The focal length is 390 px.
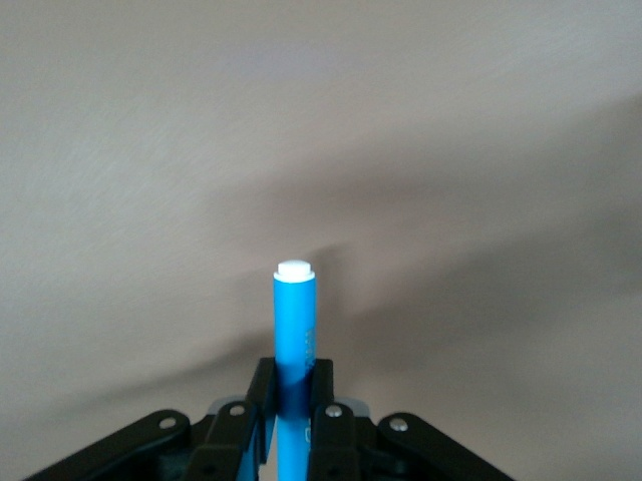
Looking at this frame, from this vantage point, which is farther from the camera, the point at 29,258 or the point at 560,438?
the point at 560,438

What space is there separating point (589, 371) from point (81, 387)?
255mm

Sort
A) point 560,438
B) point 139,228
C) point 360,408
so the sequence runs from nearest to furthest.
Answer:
point 360,408, point 139,228, point 560,438

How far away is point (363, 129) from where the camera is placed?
173mm

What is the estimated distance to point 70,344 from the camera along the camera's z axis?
185 mm

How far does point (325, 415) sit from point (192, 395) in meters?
0.104

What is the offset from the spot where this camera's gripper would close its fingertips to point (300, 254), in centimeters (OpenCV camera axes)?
(0.0, -5.4, 1.7)

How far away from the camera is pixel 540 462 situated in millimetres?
205

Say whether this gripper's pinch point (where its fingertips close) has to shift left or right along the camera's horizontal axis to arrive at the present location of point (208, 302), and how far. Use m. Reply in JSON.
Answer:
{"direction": "left", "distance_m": 0.044}

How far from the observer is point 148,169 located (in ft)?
0.566

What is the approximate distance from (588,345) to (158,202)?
220mm

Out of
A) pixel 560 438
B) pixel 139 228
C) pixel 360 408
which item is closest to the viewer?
pixel 360 408

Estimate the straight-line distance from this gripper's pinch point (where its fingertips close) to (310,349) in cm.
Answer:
2.7

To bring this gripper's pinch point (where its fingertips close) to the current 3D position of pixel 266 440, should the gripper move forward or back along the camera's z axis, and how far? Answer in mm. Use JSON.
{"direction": "back", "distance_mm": 33}

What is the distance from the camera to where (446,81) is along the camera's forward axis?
0.170m

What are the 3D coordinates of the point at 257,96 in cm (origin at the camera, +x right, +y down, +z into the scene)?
(-2.9, -6.3, 16.9)

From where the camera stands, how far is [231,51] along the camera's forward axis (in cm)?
16.5

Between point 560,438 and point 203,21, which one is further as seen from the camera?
point 560,438

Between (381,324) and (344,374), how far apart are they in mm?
32

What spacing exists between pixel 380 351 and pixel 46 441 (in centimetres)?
17.3

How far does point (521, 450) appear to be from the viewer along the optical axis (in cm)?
20.3

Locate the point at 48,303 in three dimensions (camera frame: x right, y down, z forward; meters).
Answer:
(-0.130, 0.029, 0.181)

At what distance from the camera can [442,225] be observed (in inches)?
7.13

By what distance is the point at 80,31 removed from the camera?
162mm

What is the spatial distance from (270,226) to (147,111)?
7.3 cm

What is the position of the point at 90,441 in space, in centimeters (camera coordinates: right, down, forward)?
(-11.7, 10.1, 19.4)
